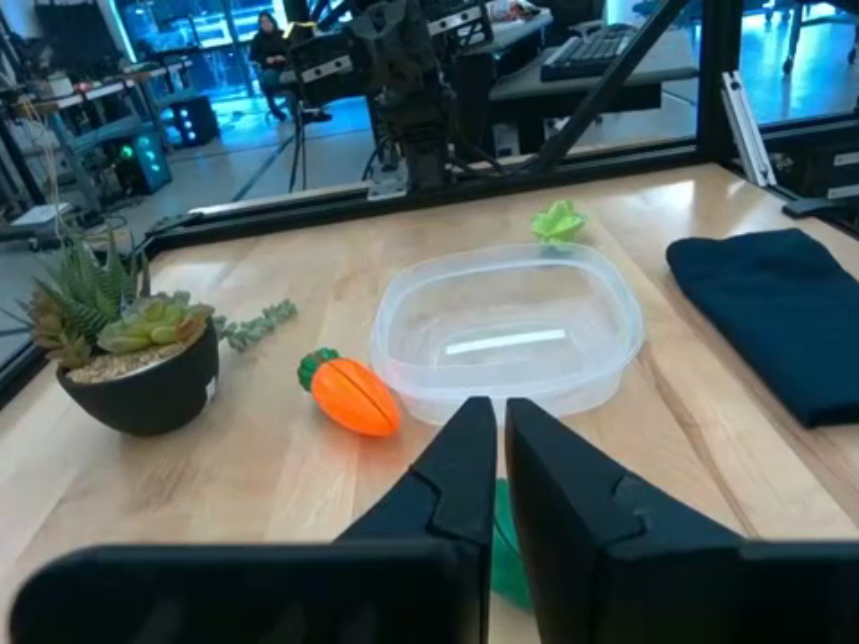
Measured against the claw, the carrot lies left.
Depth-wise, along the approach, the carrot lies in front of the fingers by 22.2 cm.
